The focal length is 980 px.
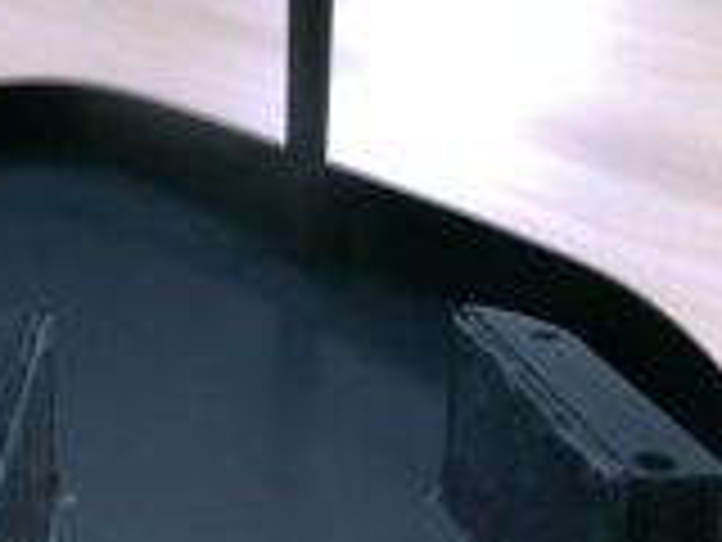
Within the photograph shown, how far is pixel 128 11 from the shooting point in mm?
469

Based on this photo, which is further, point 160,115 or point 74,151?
point 74,151

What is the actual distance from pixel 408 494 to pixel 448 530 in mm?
13

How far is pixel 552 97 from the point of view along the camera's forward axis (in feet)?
1.357

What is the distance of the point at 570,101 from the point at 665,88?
4.0 centimetres

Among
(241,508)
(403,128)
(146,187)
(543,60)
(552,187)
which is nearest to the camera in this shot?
(241,508)

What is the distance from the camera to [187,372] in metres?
0.264

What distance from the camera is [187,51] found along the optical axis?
1.424 ft

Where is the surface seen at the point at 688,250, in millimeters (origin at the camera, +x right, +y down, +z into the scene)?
(99, -6, 332)

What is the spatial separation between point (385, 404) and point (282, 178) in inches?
2.97

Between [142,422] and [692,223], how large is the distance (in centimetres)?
19.6

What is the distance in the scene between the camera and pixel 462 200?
34.8 centimetres

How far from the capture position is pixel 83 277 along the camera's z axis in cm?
29.6

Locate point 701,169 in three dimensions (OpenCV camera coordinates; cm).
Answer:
(11.5, -3.5, 37.2)

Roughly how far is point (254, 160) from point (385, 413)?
0.316ft

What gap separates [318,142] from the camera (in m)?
0.280

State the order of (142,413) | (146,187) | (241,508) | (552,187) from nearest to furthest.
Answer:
(241,508), (142,413), (146,187), (552,187)

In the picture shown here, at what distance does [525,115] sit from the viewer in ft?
1.317

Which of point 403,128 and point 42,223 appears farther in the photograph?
point 403,128

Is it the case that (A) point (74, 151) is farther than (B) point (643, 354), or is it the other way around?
(A) point (74, 151)

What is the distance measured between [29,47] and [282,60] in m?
0.116

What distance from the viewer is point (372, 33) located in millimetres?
460

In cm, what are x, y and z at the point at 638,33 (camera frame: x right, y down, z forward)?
(11.8, -10.3, 46.6)
